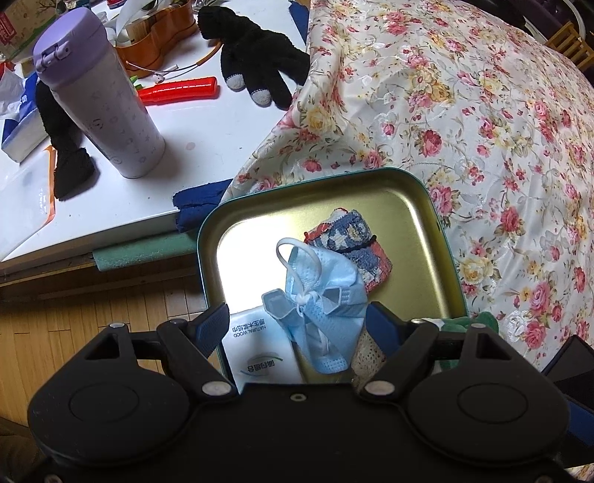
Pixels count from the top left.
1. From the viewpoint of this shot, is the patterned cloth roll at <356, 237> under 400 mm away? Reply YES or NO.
YES.
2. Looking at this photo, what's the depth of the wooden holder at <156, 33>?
255 mm.
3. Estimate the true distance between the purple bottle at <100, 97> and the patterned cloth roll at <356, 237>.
219 mm.
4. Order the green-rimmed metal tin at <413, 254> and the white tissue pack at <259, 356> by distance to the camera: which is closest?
The white tissue pack.
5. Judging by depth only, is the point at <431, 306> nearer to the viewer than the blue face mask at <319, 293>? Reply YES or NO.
NO.
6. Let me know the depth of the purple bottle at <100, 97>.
144 mm.
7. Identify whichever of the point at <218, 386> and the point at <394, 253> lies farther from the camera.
The point at <394, 253>.
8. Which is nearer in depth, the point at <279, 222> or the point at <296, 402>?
The point at <296, 402>.
